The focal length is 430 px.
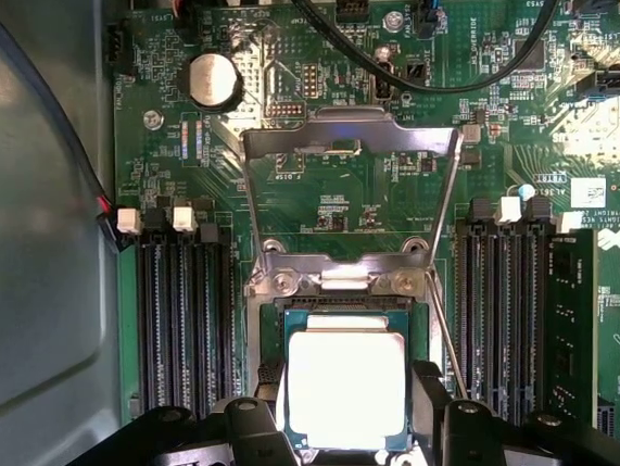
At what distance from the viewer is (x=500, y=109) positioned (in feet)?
0.543

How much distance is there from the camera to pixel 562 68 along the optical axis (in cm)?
16.4

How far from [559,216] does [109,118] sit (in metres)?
0.172

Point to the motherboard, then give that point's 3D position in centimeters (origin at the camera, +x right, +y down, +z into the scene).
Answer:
(323,214), at (0.5, -0.7, 16.8)

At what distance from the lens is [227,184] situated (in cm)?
16.9

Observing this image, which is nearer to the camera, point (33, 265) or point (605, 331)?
point (33, 265)

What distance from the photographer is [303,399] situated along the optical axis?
0.145m

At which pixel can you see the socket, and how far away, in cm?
(344, 304), 16.0 cm

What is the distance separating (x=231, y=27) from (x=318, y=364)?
13.2cm

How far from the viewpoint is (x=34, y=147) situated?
12.7cm

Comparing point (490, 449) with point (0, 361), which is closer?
point (490, 449)

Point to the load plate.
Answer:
(346, 141)

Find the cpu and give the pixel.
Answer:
[346,388]

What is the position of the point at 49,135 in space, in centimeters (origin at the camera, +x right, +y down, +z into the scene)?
(-8.2, -3.1, 13.4)

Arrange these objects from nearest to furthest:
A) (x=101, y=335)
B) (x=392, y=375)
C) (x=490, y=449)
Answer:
(x=490, y=449) → (x=392, y=375) → (x=101, y=335)

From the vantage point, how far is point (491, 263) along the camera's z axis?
161 millimetres

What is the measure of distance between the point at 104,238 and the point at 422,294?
12.3cm

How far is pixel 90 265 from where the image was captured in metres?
0.156

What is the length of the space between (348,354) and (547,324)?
78 mm

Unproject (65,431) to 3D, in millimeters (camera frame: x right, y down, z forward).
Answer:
(-82, 67, 140)

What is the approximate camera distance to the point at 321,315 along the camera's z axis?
0.509 ft
